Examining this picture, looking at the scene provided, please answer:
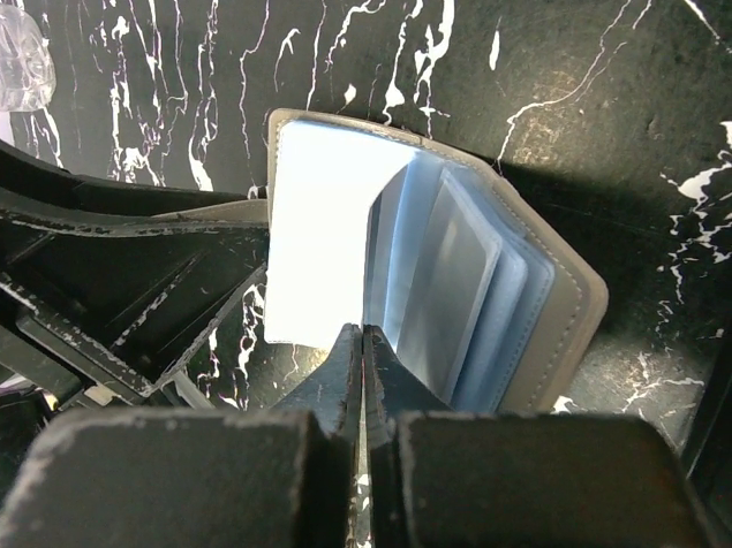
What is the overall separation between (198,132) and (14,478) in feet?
0.935

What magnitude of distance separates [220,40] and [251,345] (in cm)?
16.8

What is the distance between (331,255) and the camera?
0.167m

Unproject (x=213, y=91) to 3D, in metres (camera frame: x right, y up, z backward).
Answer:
(-0.076, 0.092, -0.227)

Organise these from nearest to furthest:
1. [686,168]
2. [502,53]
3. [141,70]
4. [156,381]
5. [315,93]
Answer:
[686,168], [502,53], [156,381], [315,93], [141,70]

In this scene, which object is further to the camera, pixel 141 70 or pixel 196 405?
pixel 196 405

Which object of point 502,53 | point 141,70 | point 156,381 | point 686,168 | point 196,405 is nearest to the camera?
point 686,168

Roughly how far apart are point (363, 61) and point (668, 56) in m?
0.097

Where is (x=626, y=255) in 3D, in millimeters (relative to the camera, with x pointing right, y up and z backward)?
(75, 5, -128)

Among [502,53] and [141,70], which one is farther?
[141,70]

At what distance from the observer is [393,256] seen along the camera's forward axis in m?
0.156

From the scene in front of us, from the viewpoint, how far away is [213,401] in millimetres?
338

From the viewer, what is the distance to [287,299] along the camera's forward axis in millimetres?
177

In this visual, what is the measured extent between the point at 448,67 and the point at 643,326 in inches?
3.94

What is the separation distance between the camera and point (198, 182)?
0.858ft

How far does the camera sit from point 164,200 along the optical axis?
0.675ft

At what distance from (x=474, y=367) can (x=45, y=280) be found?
0.138 m

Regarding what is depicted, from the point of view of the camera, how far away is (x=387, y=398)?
0.280 ft

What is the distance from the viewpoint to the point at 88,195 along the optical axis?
19.1 centimetres

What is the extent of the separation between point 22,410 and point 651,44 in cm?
43.3

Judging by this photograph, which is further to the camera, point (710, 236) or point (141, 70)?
point (141, 70)

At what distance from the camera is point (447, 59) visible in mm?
145

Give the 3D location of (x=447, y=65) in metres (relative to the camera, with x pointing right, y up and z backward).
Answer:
(0.026, 0.068, -0.146)
